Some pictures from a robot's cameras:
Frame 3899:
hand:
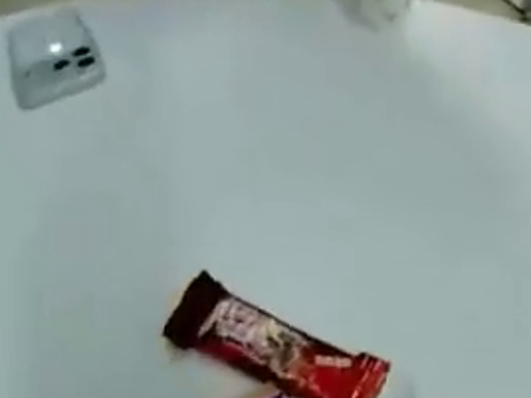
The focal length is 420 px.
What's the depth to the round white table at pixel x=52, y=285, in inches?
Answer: 7.4 inches.
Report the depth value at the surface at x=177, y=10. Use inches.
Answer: 14.9 inches.
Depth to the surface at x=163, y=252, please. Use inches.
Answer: 8.2 inches.
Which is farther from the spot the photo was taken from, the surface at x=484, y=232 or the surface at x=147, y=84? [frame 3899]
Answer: The surface at x=147, y=84.
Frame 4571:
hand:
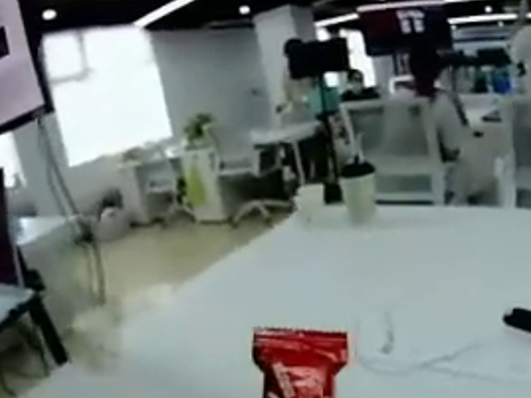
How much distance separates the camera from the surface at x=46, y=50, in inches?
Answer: 175.8 inches.
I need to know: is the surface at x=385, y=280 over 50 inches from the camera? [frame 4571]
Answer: No.
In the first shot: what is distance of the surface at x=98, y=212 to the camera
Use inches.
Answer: 8.6 inches.
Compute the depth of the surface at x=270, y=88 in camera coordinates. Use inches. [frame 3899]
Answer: 12.0 inches.
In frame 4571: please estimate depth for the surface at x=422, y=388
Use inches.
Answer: 16.1 inches.
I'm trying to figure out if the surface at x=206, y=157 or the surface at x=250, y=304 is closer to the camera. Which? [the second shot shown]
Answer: The surface at x=250, y=304.
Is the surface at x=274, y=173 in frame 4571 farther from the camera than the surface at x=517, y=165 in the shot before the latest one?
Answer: Yes.
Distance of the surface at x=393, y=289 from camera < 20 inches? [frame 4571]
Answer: No.
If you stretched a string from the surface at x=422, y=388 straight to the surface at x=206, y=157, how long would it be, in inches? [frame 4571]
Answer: 144.9 inches.
